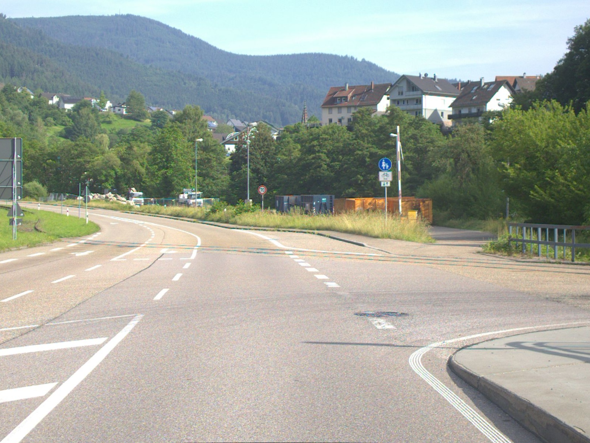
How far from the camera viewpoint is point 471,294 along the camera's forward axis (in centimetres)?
2207

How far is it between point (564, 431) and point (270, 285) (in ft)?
53.7

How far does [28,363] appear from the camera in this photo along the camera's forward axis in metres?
12.2

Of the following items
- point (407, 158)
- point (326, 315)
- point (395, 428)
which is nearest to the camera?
point (395, 428)

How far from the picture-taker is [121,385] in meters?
10.7

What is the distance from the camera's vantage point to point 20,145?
58527mm

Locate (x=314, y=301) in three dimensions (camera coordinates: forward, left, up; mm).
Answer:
(20366, -319, -1270)

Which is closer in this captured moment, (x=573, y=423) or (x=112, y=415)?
(x=573, y=423)

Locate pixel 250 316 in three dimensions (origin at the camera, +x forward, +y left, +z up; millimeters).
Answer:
(17465, 617, -1307)

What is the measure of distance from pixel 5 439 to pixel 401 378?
13.3ft

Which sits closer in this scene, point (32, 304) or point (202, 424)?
point (202, 424)

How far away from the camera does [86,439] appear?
8.26m

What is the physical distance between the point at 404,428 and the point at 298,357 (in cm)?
397

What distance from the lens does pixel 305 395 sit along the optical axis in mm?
10134

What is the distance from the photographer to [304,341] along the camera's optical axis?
46.7 ft

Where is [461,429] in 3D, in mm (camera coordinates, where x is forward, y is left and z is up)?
(8615, -1130, -1403)

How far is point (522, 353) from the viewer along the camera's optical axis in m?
12.6

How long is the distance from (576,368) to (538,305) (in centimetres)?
918

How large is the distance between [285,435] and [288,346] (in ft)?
17.7

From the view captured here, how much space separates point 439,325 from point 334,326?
1455mm

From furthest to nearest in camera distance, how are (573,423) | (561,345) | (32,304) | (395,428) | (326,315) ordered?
(32,304) > (326,315) > (561,345) > (395,428) > (573,423)

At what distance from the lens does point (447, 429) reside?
8620 millimetres

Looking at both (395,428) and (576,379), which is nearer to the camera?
(395,428)
